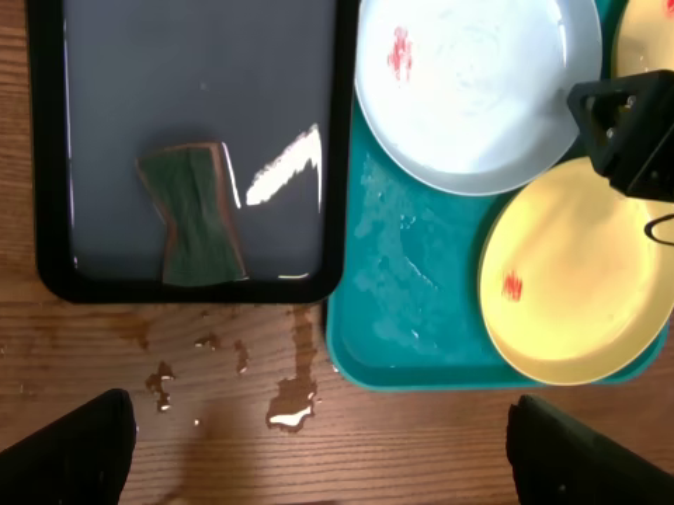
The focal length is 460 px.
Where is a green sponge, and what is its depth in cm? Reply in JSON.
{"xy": [183, 173], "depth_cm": 28.6}
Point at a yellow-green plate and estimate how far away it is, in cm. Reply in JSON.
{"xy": [579, 282], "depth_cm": 37.4}
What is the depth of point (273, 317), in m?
0.338
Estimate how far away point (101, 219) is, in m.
0.300
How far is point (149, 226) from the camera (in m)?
0.307
